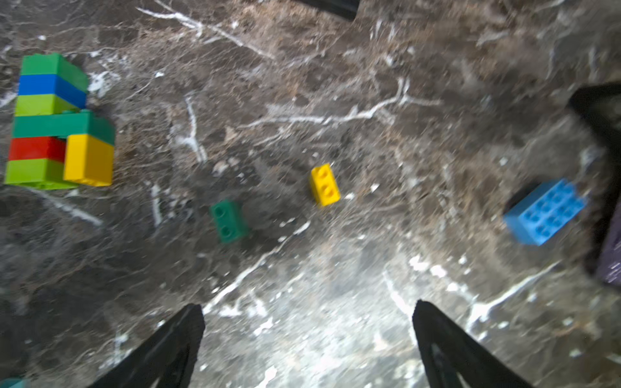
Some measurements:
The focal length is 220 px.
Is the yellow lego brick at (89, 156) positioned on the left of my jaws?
Yep
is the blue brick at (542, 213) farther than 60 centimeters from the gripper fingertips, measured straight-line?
Nope
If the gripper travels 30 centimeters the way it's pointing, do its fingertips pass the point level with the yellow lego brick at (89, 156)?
Yep
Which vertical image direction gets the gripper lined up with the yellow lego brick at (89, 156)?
up
